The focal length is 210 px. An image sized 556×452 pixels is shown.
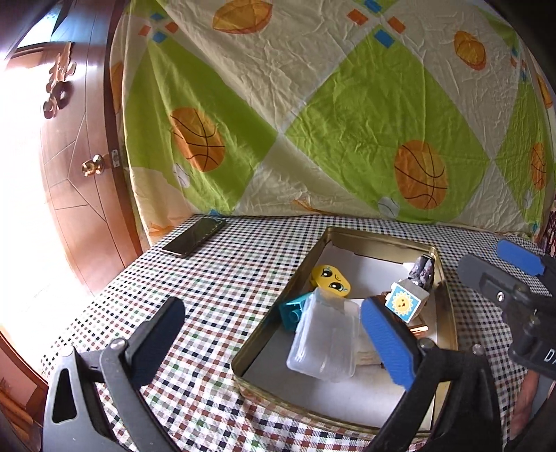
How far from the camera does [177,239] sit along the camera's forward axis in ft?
1.42

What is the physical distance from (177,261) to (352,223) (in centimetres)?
38.4

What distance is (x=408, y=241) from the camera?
293 millimetres

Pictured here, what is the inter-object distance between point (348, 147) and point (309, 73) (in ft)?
0.57

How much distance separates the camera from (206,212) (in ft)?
1.76

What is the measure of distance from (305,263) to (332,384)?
0.518ft

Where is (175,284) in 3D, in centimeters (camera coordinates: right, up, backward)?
(-15.5, -7.6, -31.1)

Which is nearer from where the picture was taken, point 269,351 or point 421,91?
point 269,351

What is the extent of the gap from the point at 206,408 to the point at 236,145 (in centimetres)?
46.4

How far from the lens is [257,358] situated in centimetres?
19.0

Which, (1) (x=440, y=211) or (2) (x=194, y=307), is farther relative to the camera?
(1) (x=440, y=211)

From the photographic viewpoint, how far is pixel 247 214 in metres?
0.50

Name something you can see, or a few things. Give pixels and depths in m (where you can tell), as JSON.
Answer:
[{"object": "yellow face block", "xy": [330, 280], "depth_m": 0.253}, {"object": "clear plastic case", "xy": [325, 339]}, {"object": "basketball-print sheet", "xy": [330, 121], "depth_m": 0.365}, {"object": "black phone", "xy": [194, 236], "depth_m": 0.438}, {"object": "gold metal tin", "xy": [382, 239], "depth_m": 0.313}, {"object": "sun-picture cube", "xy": [405, 301], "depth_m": 0.188}]

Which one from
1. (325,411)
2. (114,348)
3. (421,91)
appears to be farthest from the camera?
(421,91)

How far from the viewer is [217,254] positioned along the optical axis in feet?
1.26

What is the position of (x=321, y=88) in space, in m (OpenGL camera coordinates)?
(0.098, 0.294, -0.336)

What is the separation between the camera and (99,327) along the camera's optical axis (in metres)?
0.22

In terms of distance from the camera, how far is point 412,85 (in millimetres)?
279
